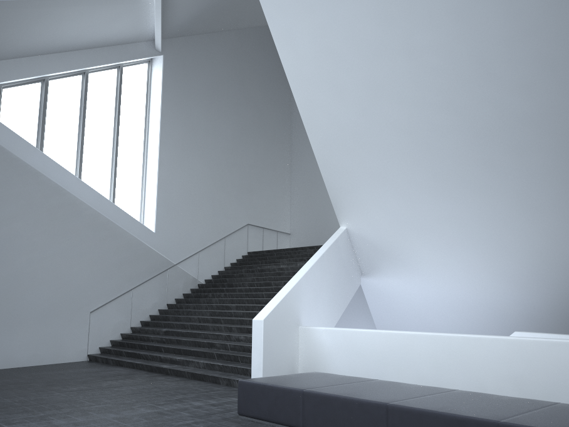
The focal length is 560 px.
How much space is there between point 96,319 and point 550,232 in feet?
37.4

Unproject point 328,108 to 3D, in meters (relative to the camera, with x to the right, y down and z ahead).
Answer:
(0.96, -2.31, 12.30)

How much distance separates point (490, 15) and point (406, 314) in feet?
35.5

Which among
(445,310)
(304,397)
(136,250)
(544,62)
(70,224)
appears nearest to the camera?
(304,397)

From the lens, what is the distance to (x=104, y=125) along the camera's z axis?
54.6ft

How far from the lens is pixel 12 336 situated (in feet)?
42.3

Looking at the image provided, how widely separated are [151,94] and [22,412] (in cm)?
1253

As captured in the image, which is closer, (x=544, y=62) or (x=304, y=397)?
(x=304, y=397)

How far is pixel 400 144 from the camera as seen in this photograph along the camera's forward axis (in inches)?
459

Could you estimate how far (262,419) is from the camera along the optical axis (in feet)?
22.1

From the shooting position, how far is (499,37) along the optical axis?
334 inches

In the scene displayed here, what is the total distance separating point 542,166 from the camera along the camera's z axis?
9.75 m

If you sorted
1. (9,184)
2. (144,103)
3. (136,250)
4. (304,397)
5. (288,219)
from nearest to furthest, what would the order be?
(304,397) < (9,184) < (136,250) < (144,103) < (288,219)

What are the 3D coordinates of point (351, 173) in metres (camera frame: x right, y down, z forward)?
(1.63, -0.96, 13.57)

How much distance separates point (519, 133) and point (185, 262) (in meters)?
11.9

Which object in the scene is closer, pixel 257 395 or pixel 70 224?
pixel 257 395

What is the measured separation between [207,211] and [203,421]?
12846mm

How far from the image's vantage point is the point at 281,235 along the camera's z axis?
79.0ft

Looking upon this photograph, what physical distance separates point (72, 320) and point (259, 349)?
22.0 feet

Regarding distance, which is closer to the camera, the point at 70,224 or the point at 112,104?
the point at 70,224

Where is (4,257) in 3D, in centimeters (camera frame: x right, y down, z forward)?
(-652, 102, 1287)

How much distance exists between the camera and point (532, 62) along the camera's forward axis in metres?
8.44

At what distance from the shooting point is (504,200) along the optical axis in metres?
10.9
